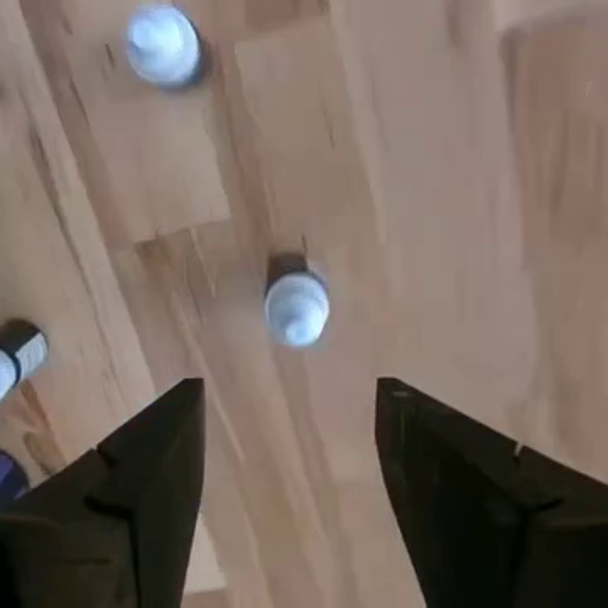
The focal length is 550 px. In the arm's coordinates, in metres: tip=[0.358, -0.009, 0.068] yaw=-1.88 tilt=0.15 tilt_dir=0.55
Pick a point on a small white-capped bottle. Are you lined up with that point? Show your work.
Small white-capped bottle: at (296, 296)
Where the gripper would land: (299, 340)
Gap right in the image ~ -0.001 m
Gap up in the image ~ 0.010 m
Image right, in the arm's axes = (cos(yaw), sin(yaw)) = (cos(-1.88), sin(-1.88)) = (-0.304, -0.953)
Image up, in the arm's axes = (-sin(yaw), cos(yaw)) = (0.953, -0.304)
Move = gap right * image right + gap up * image up = -0.001 * (-0.304, -0.953) + 0.010 * (0.953, -0.304) = (0.010, -0.002) m
Goal = tip + move = (0.358, -0.009) + (0.010, -0.002) = (0.368, -0.011) m
Length of the move = sqrt(0.010**2 + (-0.002)**2) = 0.010 m
Lined up (within 0.02 m)? 0.010 < 0.02, so yes
